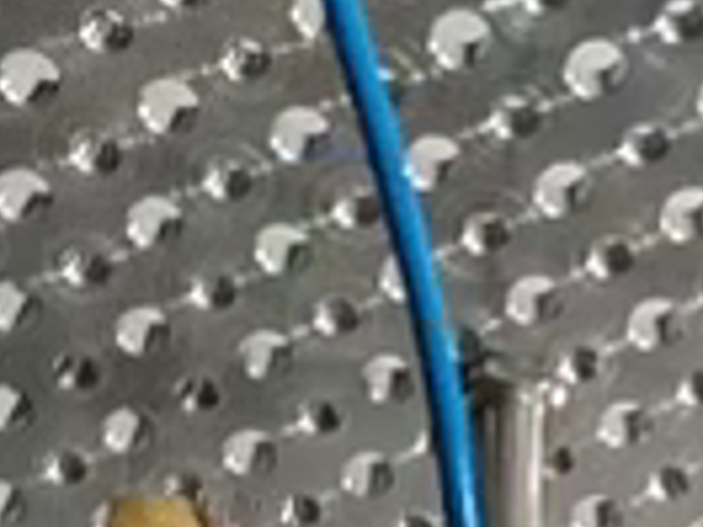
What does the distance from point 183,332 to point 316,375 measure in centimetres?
2.3

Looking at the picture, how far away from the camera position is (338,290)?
0.853ft

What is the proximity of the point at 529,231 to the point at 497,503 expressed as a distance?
0.147ft

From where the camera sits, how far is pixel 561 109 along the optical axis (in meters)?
0.24

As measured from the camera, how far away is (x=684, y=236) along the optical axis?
0.25 m

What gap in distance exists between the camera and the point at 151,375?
0.895ft

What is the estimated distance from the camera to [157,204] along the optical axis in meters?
0.26

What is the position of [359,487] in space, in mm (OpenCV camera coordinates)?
(1, 39, 277)

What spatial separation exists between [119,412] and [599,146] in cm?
9.5

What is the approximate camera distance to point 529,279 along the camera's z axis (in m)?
0.26

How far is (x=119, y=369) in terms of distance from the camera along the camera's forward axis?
272 mm

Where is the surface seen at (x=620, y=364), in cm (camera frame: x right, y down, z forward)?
(4.4, 1.7, 26.2)

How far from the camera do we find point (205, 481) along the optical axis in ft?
0.92

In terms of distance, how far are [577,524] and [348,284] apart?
0.06 meters
